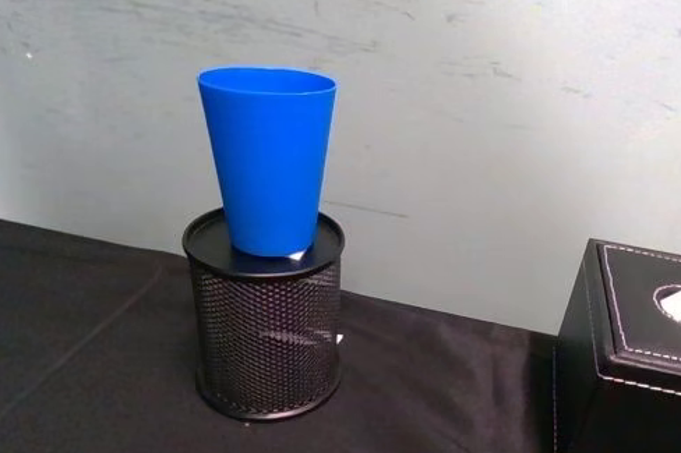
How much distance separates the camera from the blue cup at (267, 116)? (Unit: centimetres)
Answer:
Roughly 22.7 cm.
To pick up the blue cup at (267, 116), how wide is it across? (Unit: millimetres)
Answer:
49 mm wide.
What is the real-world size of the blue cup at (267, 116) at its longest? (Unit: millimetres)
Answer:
Around 95 mm, longest side.
